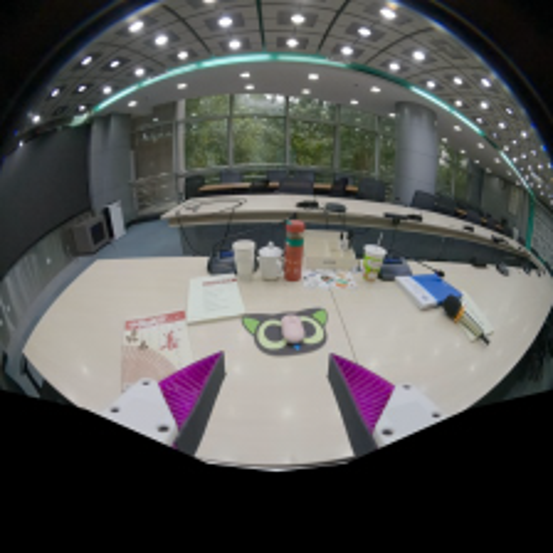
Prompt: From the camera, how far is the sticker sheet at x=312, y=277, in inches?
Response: Somewhere near 32.8 inches.

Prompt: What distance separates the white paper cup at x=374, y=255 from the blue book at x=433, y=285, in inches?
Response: Looks like 13.1 inches.

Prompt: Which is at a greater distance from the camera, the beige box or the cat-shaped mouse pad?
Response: It's the beige box.

